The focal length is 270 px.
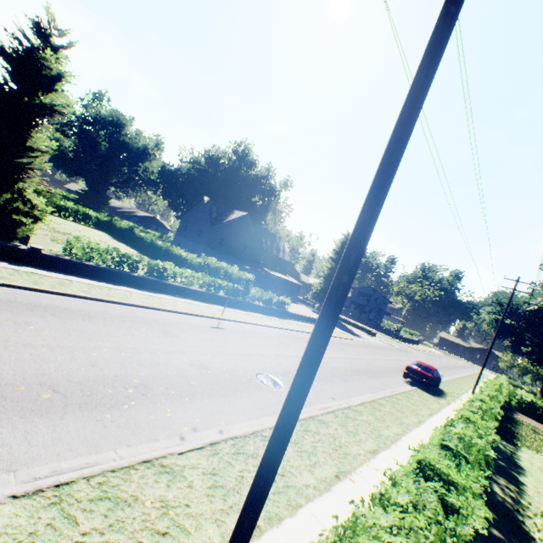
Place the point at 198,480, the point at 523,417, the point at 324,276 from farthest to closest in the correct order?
the point at 324,276 → the point at 523,417 → the point at 198,480

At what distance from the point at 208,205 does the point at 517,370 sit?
8182 cm

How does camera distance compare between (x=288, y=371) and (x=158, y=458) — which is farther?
(x=288, y=371)

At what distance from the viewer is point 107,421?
537 cm

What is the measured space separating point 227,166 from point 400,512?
68657 mm

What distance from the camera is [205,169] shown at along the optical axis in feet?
187

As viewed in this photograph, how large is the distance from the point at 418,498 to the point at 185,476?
12.3 ft

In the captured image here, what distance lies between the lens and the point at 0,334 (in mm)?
6727

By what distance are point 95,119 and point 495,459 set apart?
8463cm

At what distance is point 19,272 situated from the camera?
11031 millimetres

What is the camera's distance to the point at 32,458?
411cm

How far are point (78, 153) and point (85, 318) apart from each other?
2935 inches

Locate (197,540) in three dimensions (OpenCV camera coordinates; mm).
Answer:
(-1031, 3730, 3771)

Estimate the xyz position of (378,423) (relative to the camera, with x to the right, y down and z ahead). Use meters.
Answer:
(4.02, 5.71, 10.18)

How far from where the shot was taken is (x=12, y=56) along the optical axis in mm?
10906

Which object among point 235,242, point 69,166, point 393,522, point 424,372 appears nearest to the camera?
point 393,522

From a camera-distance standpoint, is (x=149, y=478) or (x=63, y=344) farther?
(x=63, y=344)

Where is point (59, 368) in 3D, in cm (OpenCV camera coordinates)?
(-495, 227, 635)

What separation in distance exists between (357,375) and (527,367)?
249 feet

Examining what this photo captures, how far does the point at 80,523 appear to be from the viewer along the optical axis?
3424mm

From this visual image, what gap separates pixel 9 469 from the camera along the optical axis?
3836mm

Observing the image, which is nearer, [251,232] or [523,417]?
[523,417]

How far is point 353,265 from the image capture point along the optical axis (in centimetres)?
295
